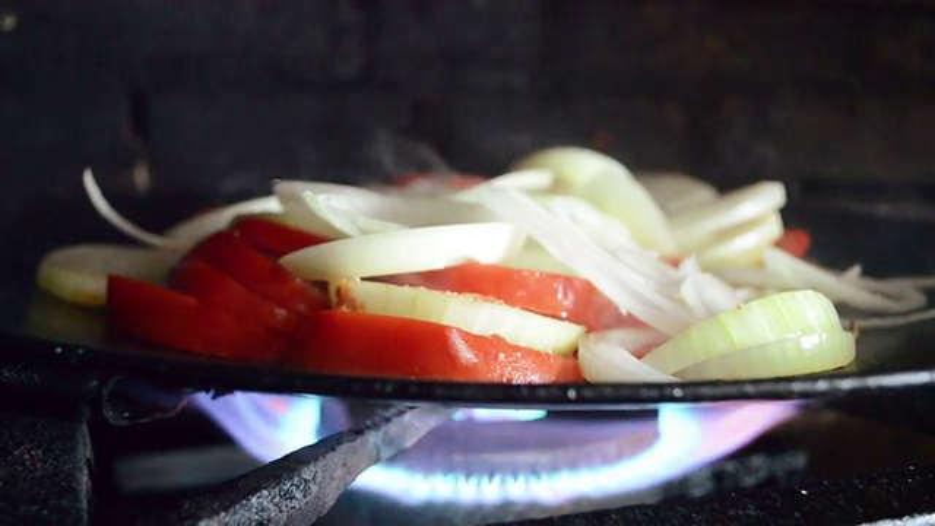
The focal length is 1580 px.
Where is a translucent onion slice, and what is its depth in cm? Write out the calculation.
Position in the image: (459, 313)
Edges: (330, 287), (579, 336)
Apparent size = sqrt((579 - 330)^2 + (336 - 287)^2) = 254 px
True size: about 5.8 cm
Depth = focal length * true size / apparent size = 1580 * 5.8 / 254 = 36.1 cm
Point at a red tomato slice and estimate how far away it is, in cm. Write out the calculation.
Position in the image: (422, 351)
Edges: (303, 336), (580, 371)
Apparent size = sqrt((580 - 303)^2 + (371 - 336)^2) = 279 px
True size: about 6.1 cm
Depth = focal length * true size / apparent size = 1580 * 6.1 / 279 = 34.5 cm
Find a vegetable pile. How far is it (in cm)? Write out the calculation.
Position in the image: (490, 279)
Edges: (44, 272), (921, 294)
Apparent size = sqrt((921 - 44)^2 + (294 - 272)^2) = 877 px
True size: about 21.0 cm
Depth = focal length * true size / apparent size = 1580 * 21.0 / 877 = 37.8 cm
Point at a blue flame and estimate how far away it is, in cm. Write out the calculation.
Position in the image: (555, 485)
Edges: (196, 402), (788, 415)
Apparent size = sqrt((788 - 196)^2 + (415 - 402)^2) = 592 px
True size: about 13.2 cm
Depth = focal length * true size / apparent size = 1580 * 13.2 / 592 = 35.2 cm
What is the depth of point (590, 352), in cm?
35.6
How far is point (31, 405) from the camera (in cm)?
33.8
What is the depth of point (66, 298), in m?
0.40
